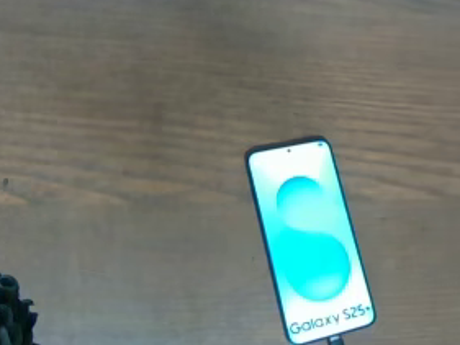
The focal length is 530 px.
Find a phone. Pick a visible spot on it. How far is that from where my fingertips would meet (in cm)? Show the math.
Where the fingertips would meet: pixel (265, 333), depth ≈ 9.5 cm
Phone: pixel (323, 293), depth ≈ 41.8 cm
Forward = object depth - fingertip depth = 41.8 - 9.5 = 32.3 cm
Right of the fingertips ≈ 4.2 cm
Down from the fingertips ≈ 8.2 cm
Straight-line distance = sqrt(forward^2 + right^2 + down^2) = sqrt(32.3^2 + 4.2^2 + 8.2^2) = 33.6 cm
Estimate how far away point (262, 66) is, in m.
0.475
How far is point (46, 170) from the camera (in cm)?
40.9
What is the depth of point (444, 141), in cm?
49.5
